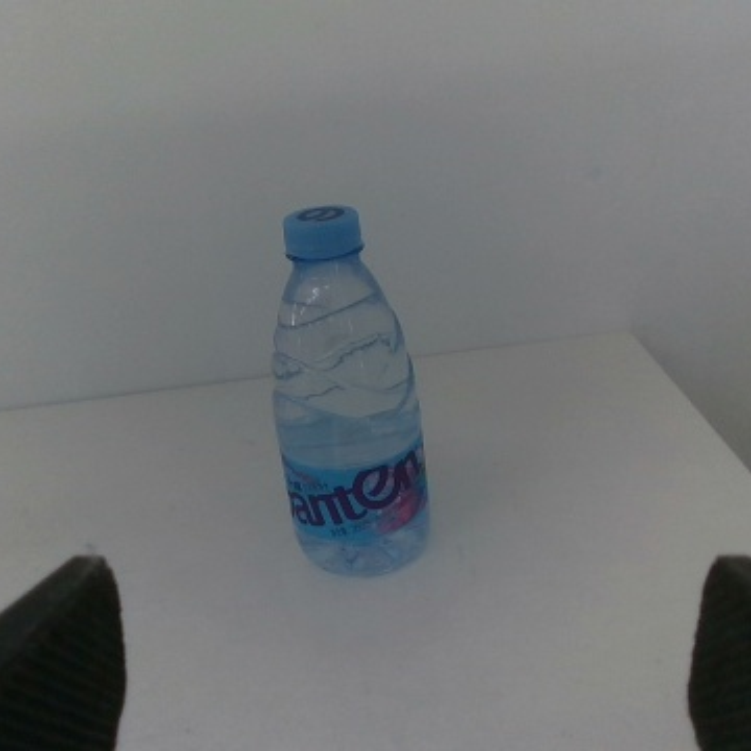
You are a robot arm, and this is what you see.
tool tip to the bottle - 27.8 cm
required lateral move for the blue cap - left
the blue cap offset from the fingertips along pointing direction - 27.1 cm
